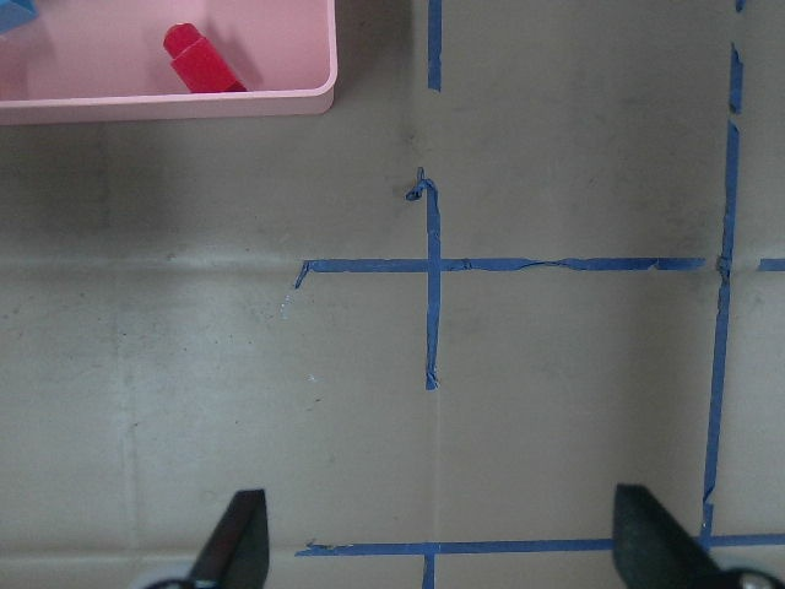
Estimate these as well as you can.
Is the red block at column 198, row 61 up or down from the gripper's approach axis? up
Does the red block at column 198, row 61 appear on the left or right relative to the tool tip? left
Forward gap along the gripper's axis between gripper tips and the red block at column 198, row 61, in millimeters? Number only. 260
